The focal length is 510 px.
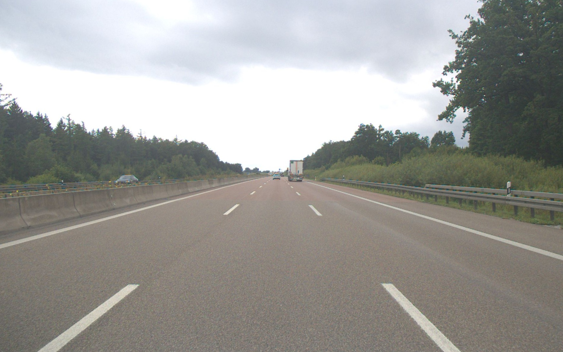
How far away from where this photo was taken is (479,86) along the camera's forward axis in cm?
5095

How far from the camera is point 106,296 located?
20.8 feet

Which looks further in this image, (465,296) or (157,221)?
(157,221)

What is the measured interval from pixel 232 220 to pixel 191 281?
9.37 metres

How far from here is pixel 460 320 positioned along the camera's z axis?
542 centimetres

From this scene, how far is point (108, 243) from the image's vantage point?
436 inches

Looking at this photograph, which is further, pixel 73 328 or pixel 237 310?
pixel 237 310

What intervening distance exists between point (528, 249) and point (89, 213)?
45.3ft

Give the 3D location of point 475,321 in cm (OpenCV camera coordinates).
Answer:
(205, 146, 534)

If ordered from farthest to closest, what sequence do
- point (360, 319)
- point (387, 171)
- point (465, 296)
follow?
1. point (387, 171)
2. point (465, 296)
3. point (360, 319)

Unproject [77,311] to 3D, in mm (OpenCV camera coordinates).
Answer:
(-2279, 1444, 5756)

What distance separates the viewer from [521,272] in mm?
8032

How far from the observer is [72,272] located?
795 centimetres

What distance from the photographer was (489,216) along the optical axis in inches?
741

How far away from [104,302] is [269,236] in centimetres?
666

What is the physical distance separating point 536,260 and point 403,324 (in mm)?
5135

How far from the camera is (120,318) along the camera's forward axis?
5.50 m

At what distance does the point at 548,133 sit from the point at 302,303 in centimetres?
4840

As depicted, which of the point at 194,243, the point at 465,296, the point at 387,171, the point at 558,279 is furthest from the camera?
the point at 387,171

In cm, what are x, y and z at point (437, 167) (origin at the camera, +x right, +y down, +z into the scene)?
(1202, -65, 3901)

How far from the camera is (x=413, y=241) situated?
11.8 m

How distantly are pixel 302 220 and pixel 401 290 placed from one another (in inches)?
391

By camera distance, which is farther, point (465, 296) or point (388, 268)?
point (388, 268)
